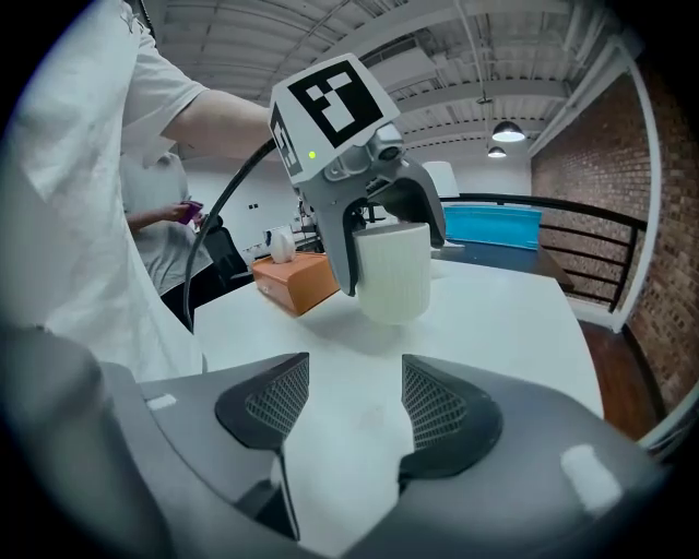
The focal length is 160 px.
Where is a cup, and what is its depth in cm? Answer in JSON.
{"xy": [391, 253], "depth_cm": 13.4}
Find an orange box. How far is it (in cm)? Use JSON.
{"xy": [301, 282], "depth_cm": 30.2}
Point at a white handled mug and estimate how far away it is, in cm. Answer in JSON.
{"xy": [280, 237], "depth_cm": 38.3}
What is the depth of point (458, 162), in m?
3.568
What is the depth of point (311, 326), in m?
0.280
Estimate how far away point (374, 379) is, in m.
0.177
